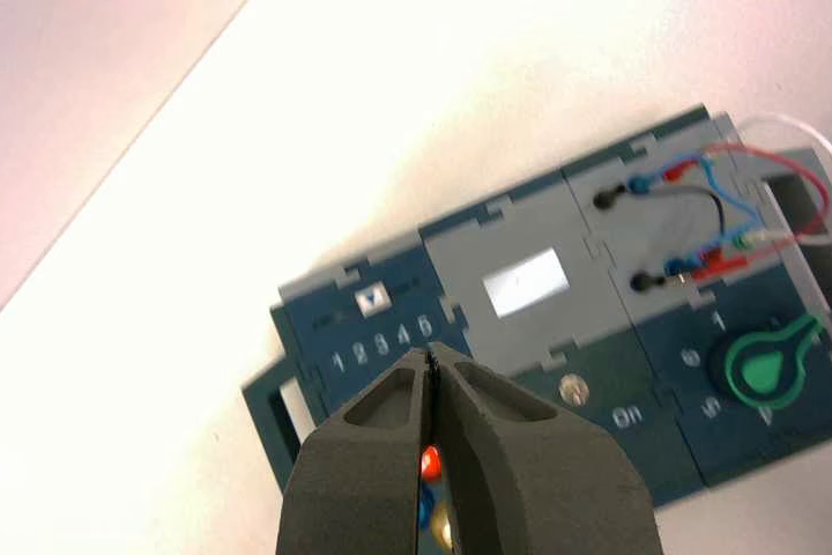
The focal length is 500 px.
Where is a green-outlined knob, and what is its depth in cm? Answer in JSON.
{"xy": [757, 369], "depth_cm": 29.5}
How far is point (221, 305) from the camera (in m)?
0.42
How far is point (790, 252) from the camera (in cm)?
31.3
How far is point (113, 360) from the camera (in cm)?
42.0
